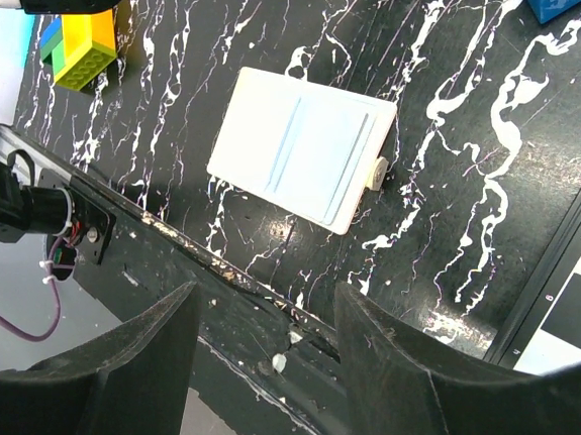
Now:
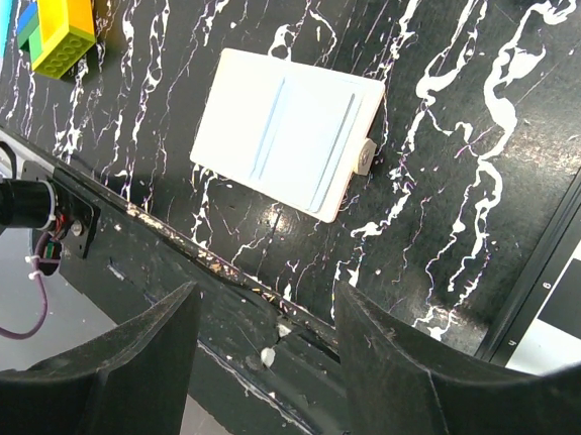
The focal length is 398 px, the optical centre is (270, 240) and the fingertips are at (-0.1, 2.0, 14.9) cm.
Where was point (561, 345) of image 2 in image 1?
[563, 354]
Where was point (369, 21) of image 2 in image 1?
[382, 46]
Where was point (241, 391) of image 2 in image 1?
[253, 395]
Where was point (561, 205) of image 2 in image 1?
[563, 223]
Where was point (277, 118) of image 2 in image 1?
[293, 134]
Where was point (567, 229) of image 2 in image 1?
[568, 245]
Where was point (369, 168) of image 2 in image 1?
[381, 184]
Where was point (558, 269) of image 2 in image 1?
[560, 283]
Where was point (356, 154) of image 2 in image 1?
[369, 171]
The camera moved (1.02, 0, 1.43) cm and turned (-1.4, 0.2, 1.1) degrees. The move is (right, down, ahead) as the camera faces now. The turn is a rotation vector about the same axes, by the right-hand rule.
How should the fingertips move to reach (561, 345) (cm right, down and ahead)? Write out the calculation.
Match in image 1: (563, 354)
Lens distortion: small
Corrected for the turn = (563, 354) rotated by (1.4, -0.2, -1.1) degrees = (561, 338)
Disparity in y = 338 - 345 = -7 px, too small to triangulate
Estimated depth ≈ 19.7 cm
Right of the camera ≈ 14.6 cm
Down from the camera ≈ 5.3 cm
From the fingertips = (right, down, depth) - fingertips = (14.6, 5.3, 19.7) - (-0.1, 2.0, 14.9) = (14.7, 3.3, 4.8) cm
Between the fingers? no
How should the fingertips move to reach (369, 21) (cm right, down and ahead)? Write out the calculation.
Match in image 1: (382, 46)
Lens distortion: small
Corrected for the turn = (382, 46) rotated by (1.4, -0.2, -1.1) degrees = (378, 32)
Disparity in y = 32 - 21 = 11 px
Pixels from centre = 32 - 240 = -208 px
Depth = (focal length · move down - pixels from centre · move ahead) / disparity = (398 · 0 - (-208) · 1.43) / 11 = (0 - (-297.44)) / 11 = 297.44 / 11 = 27.0 cm
Right of the camera ≈ 6.8 cm
Down from the camera ≈ -15.0 cm
From the fingertips = (right, down, depth) - fingertips = (6.8, -15.0, 27.0) - (-0.1, 2.0, 14.9) = (6.9, -17.0, 12.1) cm
Between the fingers? no
